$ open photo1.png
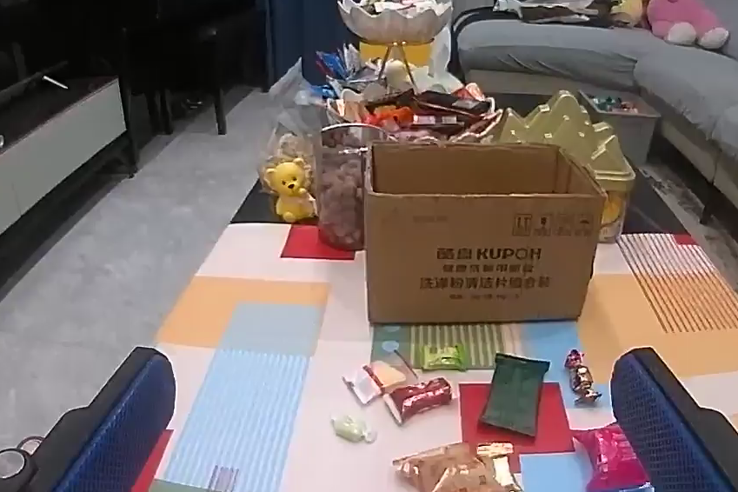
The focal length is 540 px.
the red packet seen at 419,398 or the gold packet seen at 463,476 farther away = The red packet
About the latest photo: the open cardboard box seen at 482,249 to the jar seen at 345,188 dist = 0.216 metres
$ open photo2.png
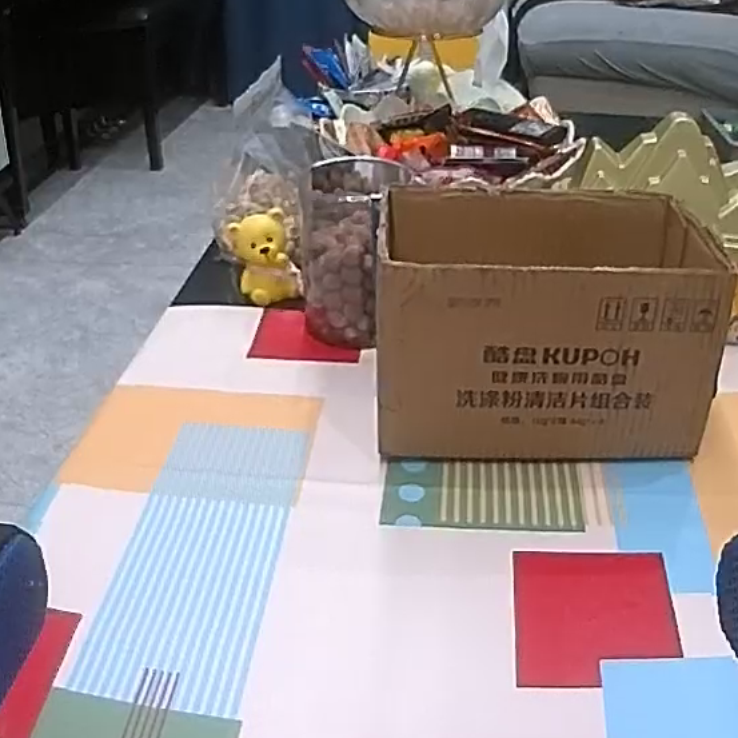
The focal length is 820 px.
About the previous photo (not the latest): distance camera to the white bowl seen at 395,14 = 0.804 metres
